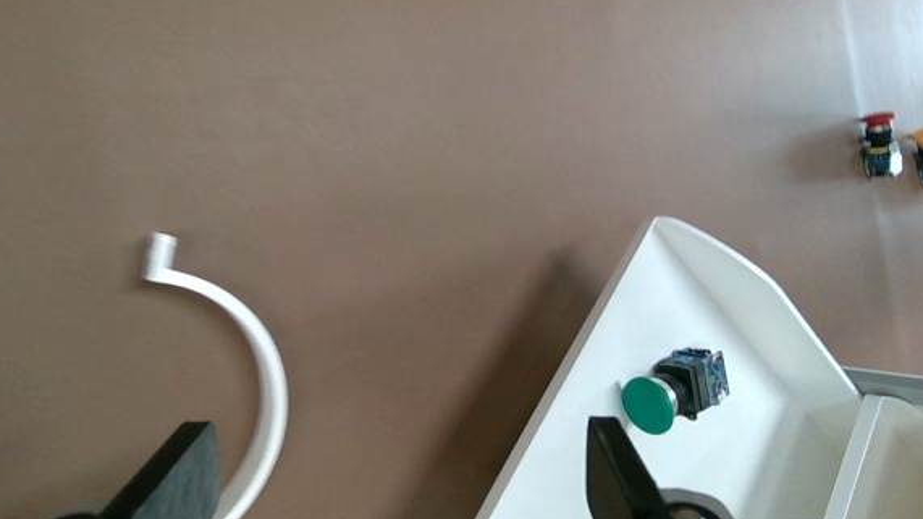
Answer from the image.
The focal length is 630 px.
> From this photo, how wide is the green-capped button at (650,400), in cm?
Around 3.3 centimeters, I'd say.
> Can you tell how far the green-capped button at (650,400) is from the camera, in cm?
40.4 centimeters, roughly.
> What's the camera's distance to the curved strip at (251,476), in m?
The camera is 0.351 meters from the curved strip at (251,476).
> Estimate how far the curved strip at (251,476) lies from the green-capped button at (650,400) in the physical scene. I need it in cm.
roughly 24.9 centimeters
